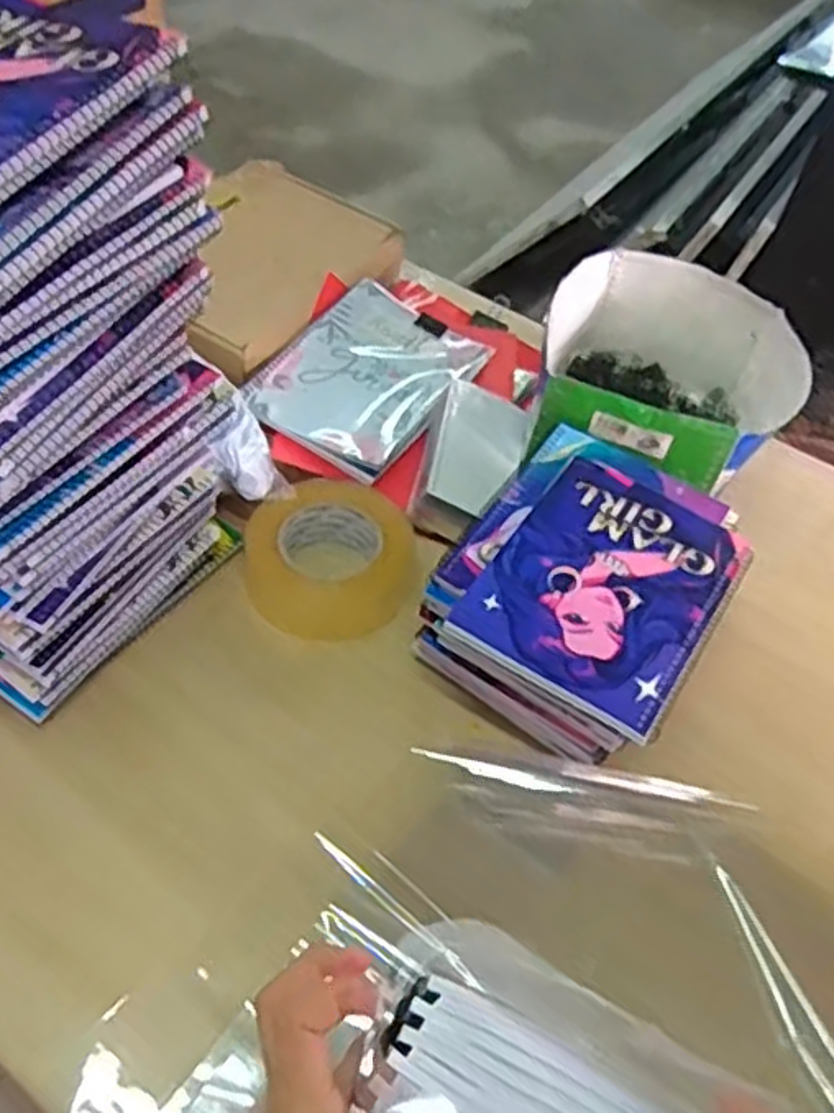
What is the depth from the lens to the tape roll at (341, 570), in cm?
74.7
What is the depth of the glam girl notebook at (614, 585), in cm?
64.1
